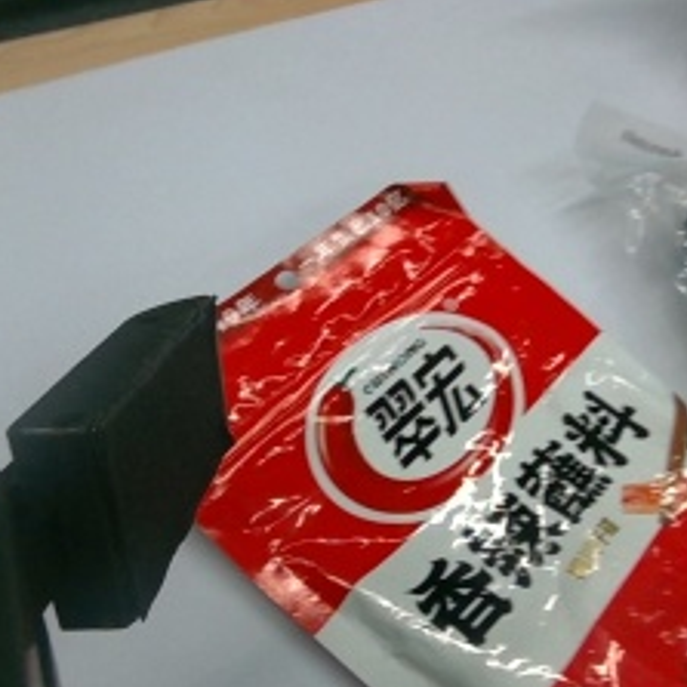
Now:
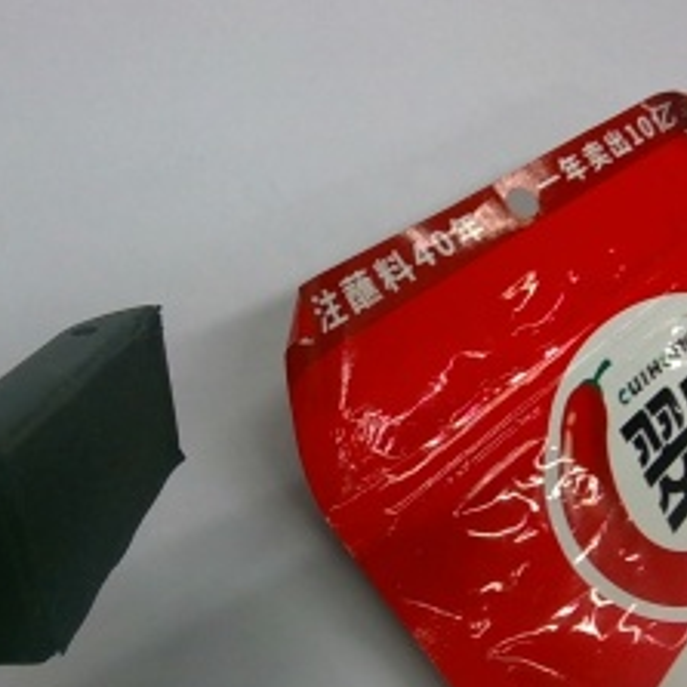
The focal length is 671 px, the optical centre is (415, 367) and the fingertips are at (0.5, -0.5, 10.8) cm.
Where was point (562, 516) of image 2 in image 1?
[321, 469]
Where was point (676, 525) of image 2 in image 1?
[406, 464]
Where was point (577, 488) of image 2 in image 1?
[330, 451]
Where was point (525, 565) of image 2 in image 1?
[298, 502]
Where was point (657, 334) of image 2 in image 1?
[394, 345]
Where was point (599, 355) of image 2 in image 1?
[347, 366]
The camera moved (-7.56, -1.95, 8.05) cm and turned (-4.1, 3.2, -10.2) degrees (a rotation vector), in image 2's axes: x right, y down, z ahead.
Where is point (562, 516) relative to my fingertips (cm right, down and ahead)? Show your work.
Same point in image 1: (321, 469)
Lens distortion: small
Without the rotation = (321, 469) rotated by (4.1, -3.2, 10.2) degrees = (271, 400)
Parallax in x = 271 − 562 = -291 px
Pixels from centre = 271 − 415 = -144 px
Depth = (focal length × move right − pixels from centre × move ahead) ÷ parallax = (671 × (-7.56) − (-144) × 8.05) ÷ (-291) = (-5072.76 − (-1159.2)) ÷ (-291) = -3913.56 ÷ (-291) = 13.4 cm
Right of the camera = (x − centre x) × depth ÷ focal length = (562 − 415) × 13.4 ÷ 671 = 2.9 cm
Down from the camera = (y − centre y) × depth ÷ focal length = (516 − 367) × 13.4 ÷ 671 = 3.0 cm
Offset = (right, down, depth) − fingertips = (2.9, 3.0, 13.4) − (0.5, -0.5, 10.8) = (2.4, 3.5, 2.6) cm
Between the fingers? no
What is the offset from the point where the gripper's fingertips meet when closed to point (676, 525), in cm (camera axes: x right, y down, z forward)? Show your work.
Same point in image 1: (406, 464)
Lens distortion: small
Without the rotation = (406, 464) rotated by (4.1, -3.2, 10.2) degrees = (356, 409)
Parallax in x = 356 − 676 = -320 px
Pixels from centre = 356 − 415 = -59 px
Depth = (focal length × move right − pixels from centre × move ahead) ÷ parallax = (671 × (-7.56) − (-59) × 8.05) ÷ (-320) = (-5072.76 − (-474.95)) ÷ (-320) = -4597.81 ÷ (-320) = 14.4 cm
Right of the camera = (x − centre x) × depth ÷ focal length = (676 − 415) × 14.4 ÷ 671 = 5.6 cm
Down from the camera = (y − centre y) × depth ÷ focal length = (525 − 367) × 14.4 ÷ 671 = 3.4 cm
Offset = (right, down, depth) − fingertips = (5.6, 3.4, 14.4) − (0.5, -0.5, 10.8) = (5.1, 3.9, 3.6) cm
Between the fingers? no
